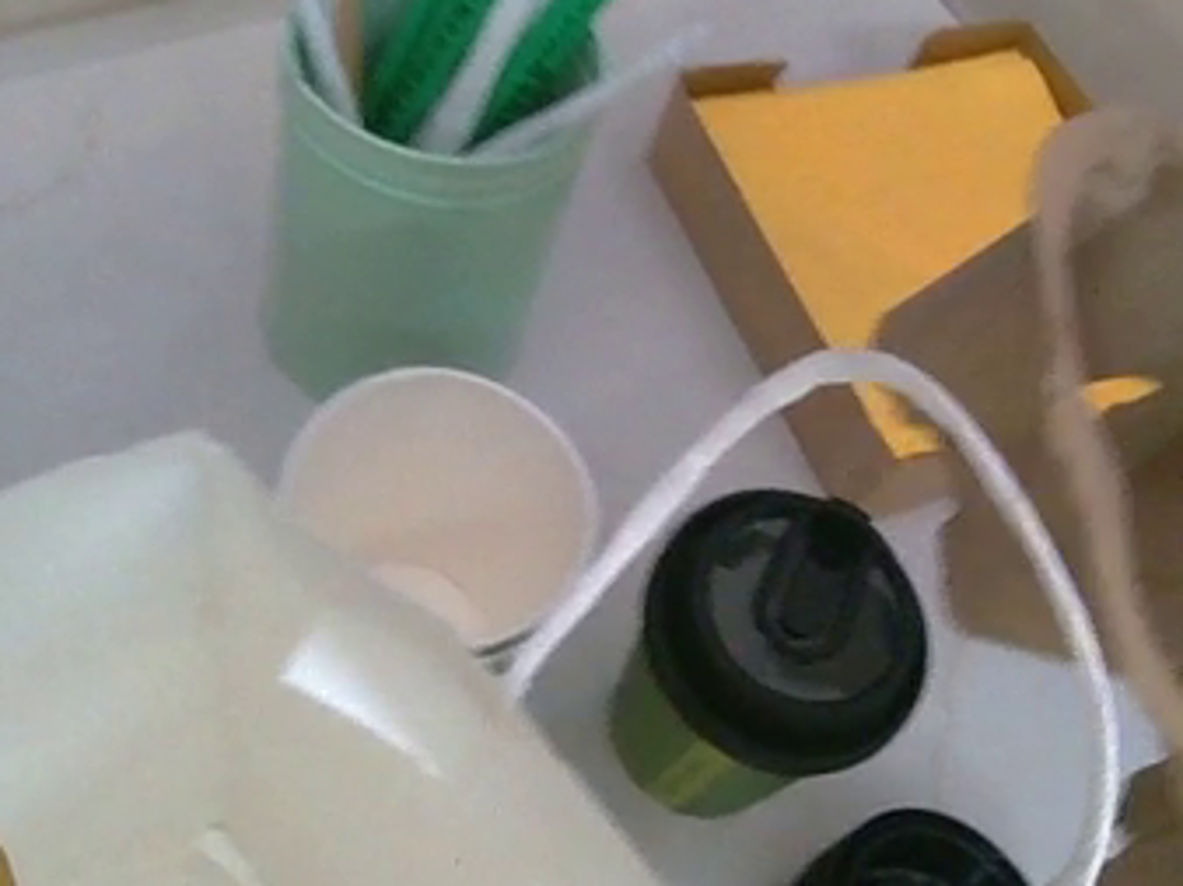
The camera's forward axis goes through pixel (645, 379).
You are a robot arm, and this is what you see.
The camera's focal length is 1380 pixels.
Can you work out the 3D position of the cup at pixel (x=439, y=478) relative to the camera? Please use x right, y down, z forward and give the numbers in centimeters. -6.0, 2.9, 40.3
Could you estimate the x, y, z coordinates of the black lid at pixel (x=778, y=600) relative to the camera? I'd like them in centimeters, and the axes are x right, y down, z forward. 3.8, 6.4, 40.1
